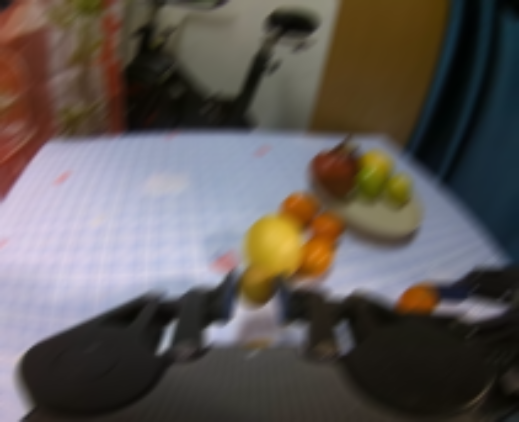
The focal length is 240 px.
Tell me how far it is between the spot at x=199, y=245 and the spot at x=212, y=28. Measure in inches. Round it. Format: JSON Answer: {"answer_in": 50}
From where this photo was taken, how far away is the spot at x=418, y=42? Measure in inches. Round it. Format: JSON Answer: {"answer_in": 16}
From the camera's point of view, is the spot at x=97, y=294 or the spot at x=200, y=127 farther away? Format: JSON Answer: {"answer": "spot at x=200, y=127"}
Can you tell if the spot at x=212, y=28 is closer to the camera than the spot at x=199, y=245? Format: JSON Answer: {"answer": false}
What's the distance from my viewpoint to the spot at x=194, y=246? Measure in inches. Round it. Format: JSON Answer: {"answer_in": 10}
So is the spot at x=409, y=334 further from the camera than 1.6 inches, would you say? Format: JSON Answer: {"answer": true}
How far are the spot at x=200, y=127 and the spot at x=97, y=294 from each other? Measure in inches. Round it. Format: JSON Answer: {"answer_in": 41}
